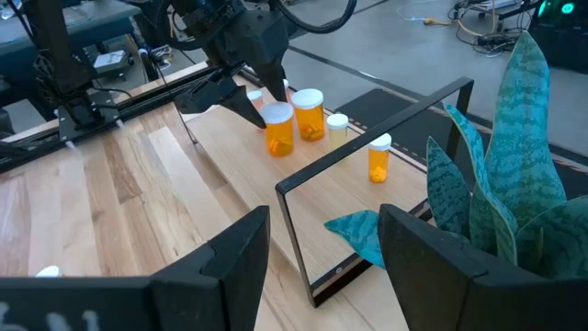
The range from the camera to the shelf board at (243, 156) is 44.8 centimetres.
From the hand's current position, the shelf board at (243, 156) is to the left.
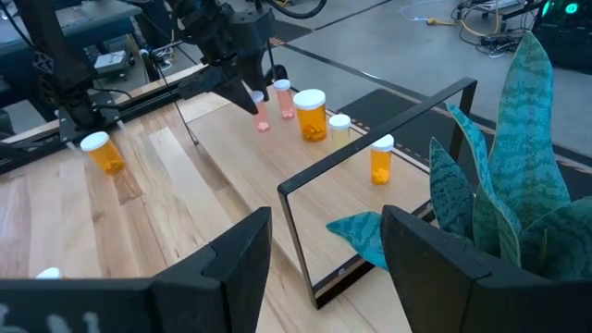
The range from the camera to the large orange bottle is 41.9 centimetres.
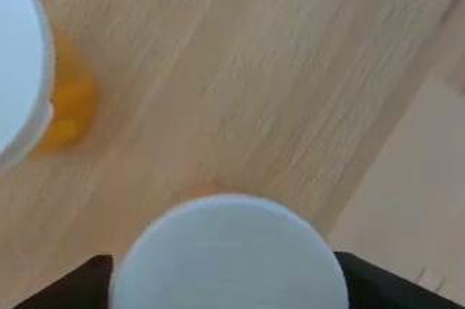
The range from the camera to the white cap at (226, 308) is 8.5 centimetres.
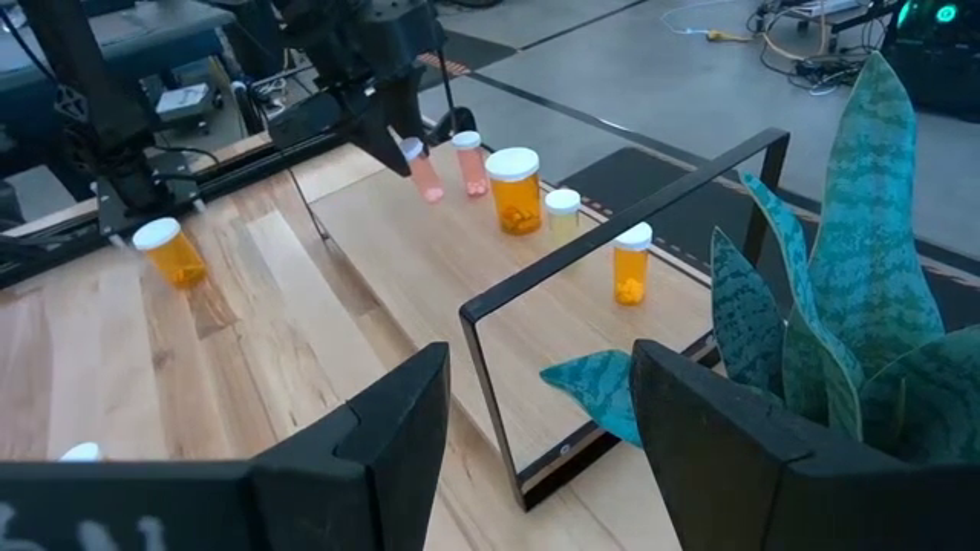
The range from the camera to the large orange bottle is 41.3 centimetres.
